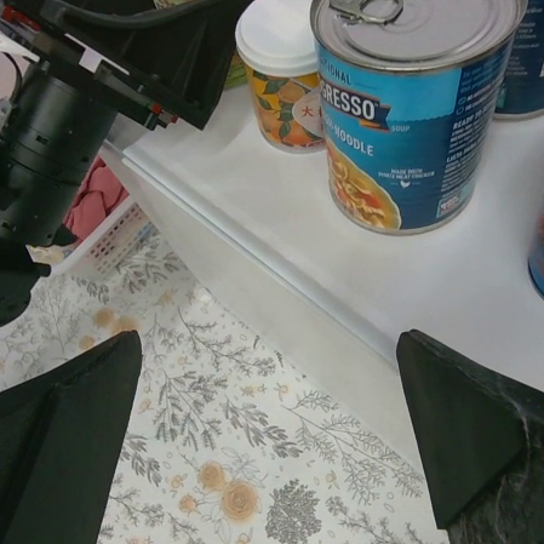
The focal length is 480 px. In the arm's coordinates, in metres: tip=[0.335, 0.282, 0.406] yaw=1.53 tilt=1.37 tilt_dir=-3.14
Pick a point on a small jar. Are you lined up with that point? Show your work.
Small jar: pixel (274, 36)
Spot straight below the gripper: (355, 473)
Gap right in the picture ≈ -0.003 m
Gap up in the picture ≈ 0.181 m
Picture right, in the arm's axes = (cos(yaw), sin(yaw)) = (cos(1.53), sin(1.53)) = (0.041, 0.999)
Picture up, in the arm's axes = (-sin(yaw), cos(yaw)) = (-0.999, 0.041)
Move = gap right × picture right + gap up × picture up = -0.003 × (0.041, 0.999) + 0.181 × (-0.999, 0.041) = (-0.181, 0.004) m
New position = tip + move = (0.335, 0.282) + (-0.181, 0.004) = (0.154, 0.286) m
Distance to move = √((-0.181)² + 0.004²) = 0.181 m
Lined up (within 0.02 m)? 0.181 ≥ 0.02, so no
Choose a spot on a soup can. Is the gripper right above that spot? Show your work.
Soup can: pixel (414, 55)
Spot straight below the gripper: (355, 473)
Gap right in the picture ≈ 0.058 m
Gap up in the picture ≈ 0.105 m
Picture right, in the arm's axes = (cos(yaw), sin(yaw)) = (cos(1.53), sin(1.53)) = (0.041, 0.999)
Picture up, in the arm's axes = (-sin(yaw), cos(yaw)) = (-0.999, 0.041)
Move = gap right × picture right + gap up × picture up = 0.058 × (0.041, 0.999) + 0.105 × (-0.999, 0.041) = (-0.103, 0.062) m
New position = tip + move = (0.335, 0.282) + (-0.103, 0.062) = (0.232, 0.344) m
Distance to move = √((-0.103)² + 0.062²) = 0.120 m
Lined up (within 0.02 m)? 0.120 ≥ 0.02, so no
